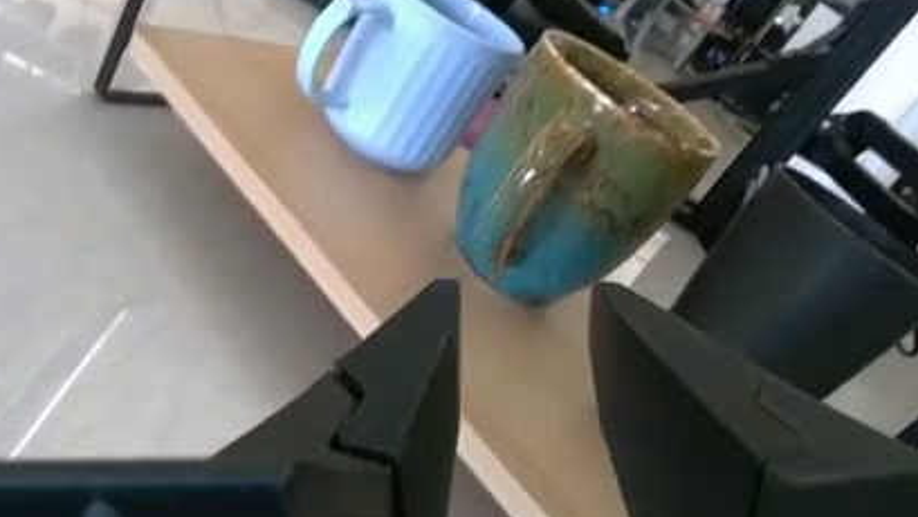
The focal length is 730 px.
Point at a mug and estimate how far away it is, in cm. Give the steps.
Pixel: (427, 57)
Edges: (325, 7), (472, 118)
Size in the image = √((472 − 325)² + (118 − 7)²) = 184 px
Real size ≈ 9.4 cm
Depth = focal length × real size ÷ size in the image = 730 × 9.4 ÷ 184 = 37.3 cm
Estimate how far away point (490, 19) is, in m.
0.41
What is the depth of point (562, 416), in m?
0.30
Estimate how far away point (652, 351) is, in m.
0.08
